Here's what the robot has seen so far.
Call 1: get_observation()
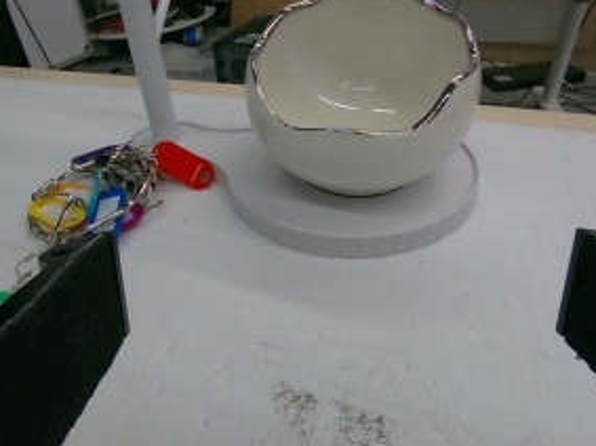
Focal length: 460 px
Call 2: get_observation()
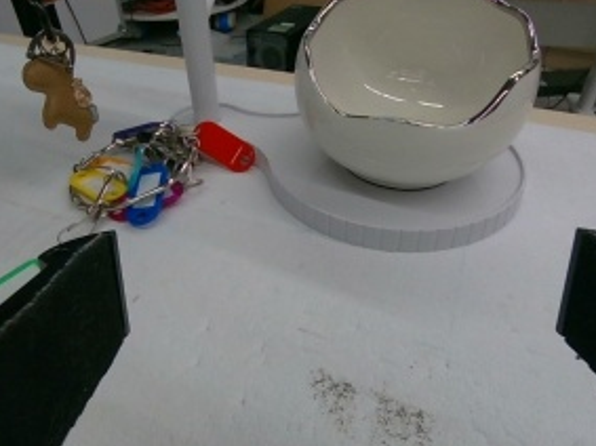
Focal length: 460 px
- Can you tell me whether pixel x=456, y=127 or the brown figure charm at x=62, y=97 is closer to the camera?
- Pixel x=456, y=127.
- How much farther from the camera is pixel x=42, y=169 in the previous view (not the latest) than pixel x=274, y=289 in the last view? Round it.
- 12 cm.
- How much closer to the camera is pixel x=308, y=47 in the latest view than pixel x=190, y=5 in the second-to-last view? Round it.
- 255 cm.
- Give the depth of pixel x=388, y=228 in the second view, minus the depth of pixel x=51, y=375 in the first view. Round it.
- 18 cm.
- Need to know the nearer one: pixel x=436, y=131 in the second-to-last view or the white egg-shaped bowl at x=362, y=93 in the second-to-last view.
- Pixel x=436, y=131 in the second-to-last view.
